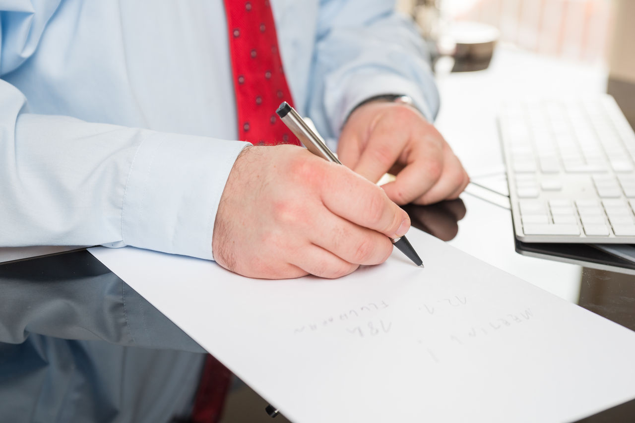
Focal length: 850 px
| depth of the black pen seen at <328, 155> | 20.7 in |
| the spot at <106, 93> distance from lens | 26.2 in |
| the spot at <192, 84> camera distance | 28.3 in |
